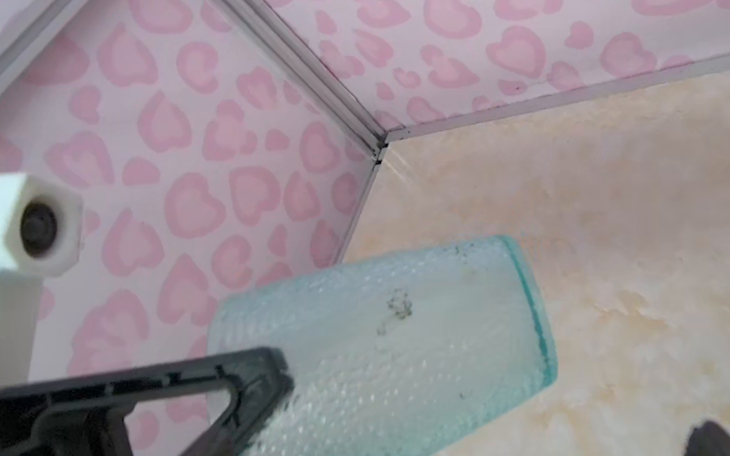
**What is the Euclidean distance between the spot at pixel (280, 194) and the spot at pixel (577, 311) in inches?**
17.0

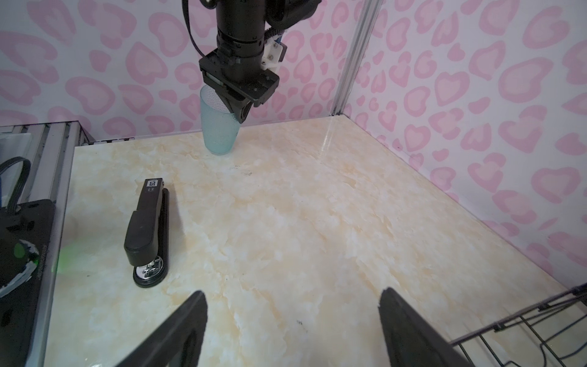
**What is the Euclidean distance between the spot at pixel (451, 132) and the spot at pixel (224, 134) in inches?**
21.1

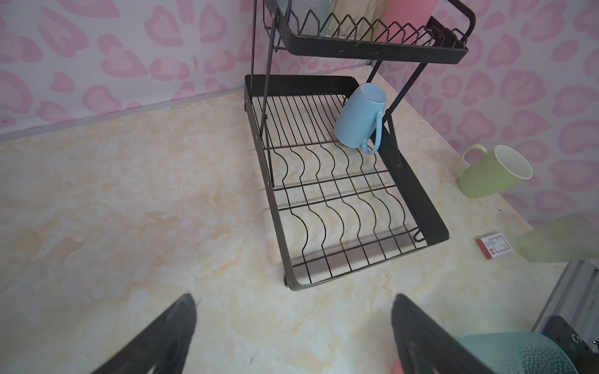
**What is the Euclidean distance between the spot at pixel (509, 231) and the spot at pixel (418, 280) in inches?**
11.7

